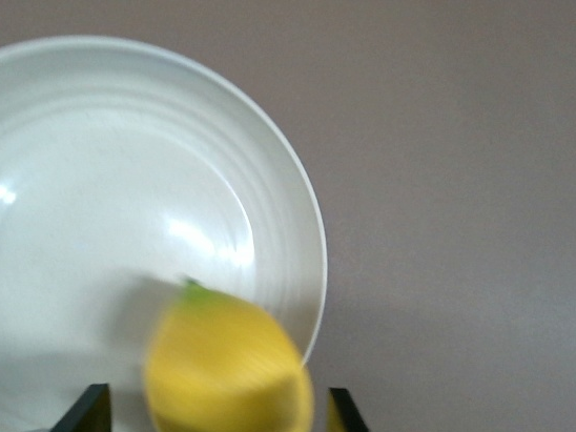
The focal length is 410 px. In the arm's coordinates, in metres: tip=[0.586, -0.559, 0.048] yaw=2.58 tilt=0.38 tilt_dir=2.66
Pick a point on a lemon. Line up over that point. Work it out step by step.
Lemon: pixel (226, 377)
Going straight down, the gripper lands at: (219, 410)
Error right in the picture ≈ -0.004 m
Error up in the picture ≈ 0.022 m
Picture right, in the arm's axes = (cos(yaw), sin(yaw)) = (cos(2.58), sin(2.58)) = (-0.846, 0.533)
Picture up, in the arm's axes = (-sin(yaw), cos(yaw)) = (-0.533, -0.846)
Move = error right × picture right + error up × picture up = -0.004 × (-0.846, 0.533) + 0.022 × (-0.533, -0.846) = (-0.008, -0.021) m
Target = tip + move = (0.586, -0.559) + (-0.008, -0.021) = (0.578, -0.580) m
Distance to move = √((-0.008)² + (-0.021)²) = 0.022 m
Lined up to begin with (within 0.02 m)? 0.022 ≥ 0.02, so no
